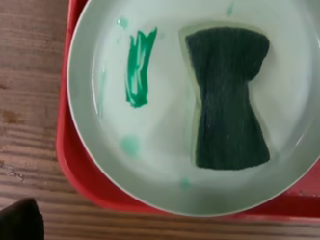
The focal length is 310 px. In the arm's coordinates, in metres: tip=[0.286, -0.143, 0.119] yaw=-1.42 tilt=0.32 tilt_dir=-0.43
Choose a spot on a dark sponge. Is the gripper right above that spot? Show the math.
Dark sponge: pixel (225, 95)
Where the gripper would land: (165, 119)
Error right in the picture ~ 0.036 m
Error up in the picture ~ 0.021 m
Picture right, in the arm's axes = (cos(yaw), sin(yaw)) = (cos(-1.42), sin(-1.42)) = (0.150, -0.989)
Picture up, in the arm's axes = (-sin(yaw), cos(yaw)) = (0.989, 0.150)
Move = error right * picture right + error up * picture up = 0.036 * (0.150, -0.989) + 0.021 * (0.989, 0.150) = (0.026, -0.032) m
Target = tip + move = (0.286, -0.143) + (0.026, -0.032) = (0.312, -0.175) m
Distance to move = sqrt(0.026**2 + (-0.032)**2) = 0.041 m
Lined up (within 0.02 m)? 0.041 >= 0.02, so no
